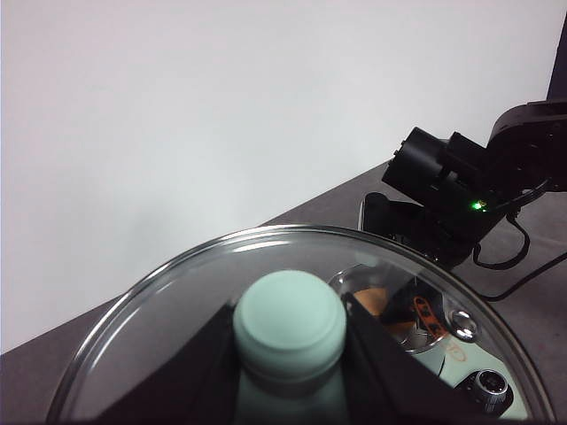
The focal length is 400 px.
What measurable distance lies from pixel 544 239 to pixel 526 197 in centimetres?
53.4

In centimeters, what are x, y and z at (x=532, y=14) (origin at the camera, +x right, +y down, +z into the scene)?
(71.8, -58.8, 119.1)

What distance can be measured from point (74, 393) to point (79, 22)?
0.540m

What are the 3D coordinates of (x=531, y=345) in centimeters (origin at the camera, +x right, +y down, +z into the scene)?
(34.6, 19.1, 58.0)

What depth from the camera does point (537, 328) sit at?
602 millimetres

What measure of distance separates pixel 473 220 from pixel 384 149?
28.08 inches

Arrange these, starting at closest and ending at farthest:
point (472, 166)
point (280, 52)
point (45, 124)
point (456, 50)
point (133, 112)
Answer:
1. point (472, 166)
2. point (45, 124)
3. point (133, 112)
4. point (280, 52)
5. point (456, 50)

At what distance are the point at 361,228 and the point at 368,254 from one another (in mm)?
231

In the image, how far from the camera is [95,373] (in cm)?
14.1

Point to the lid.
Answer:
[160,355]

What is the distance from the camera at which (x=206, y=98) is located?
68.2 centimetres

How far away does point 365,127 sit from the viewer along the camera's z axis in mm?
955

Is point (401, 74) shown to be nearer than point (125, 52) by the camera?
No

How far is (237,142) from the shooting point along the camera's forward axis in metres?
0.757

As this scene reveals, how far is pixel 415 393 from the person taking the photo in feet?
0.237

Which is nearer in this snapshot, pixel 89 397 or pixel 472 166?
pixel 89 397

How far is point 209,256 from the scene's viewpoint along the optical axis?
0.173 m

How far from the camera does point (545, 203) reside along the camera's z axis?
848mm
